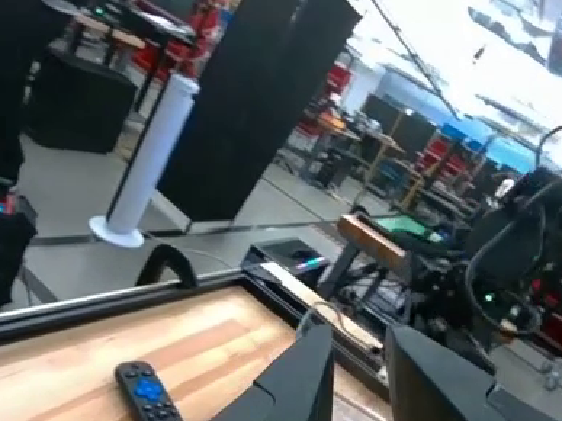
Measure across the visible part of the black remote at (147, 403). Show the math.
Physical size ~ 3.9 cm
Edges: (131, 413), (166, 393)
Size in the image = sqrt((166 - 131)**2 + (413 - 393)**2) = 40 px
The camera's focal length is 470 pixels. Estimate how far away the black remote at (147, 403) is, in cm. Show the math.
Depth = focal length * physical size / size in the image = 470 * 3.9 / 40 = 45.8 cm
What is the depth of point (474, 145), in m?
4.815
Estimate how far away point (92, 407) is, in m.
0.446
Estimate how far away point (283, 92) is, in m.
3.092
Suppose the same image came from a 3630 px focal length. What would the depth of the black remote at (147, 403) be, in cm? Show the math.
Depth = focal length * physical size / size in the image = 3630 * 3.9 / 40 = 353.9 cm
